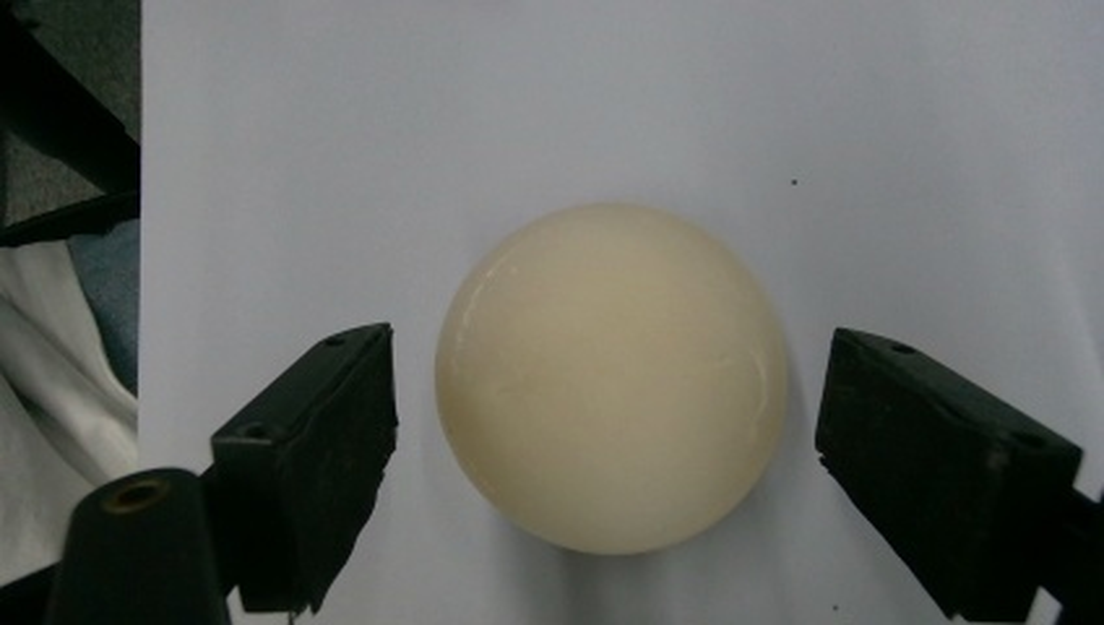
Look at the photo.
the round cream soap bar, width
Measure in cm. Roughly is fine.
6
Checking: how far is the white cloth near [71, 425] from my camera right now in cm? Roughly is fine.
23
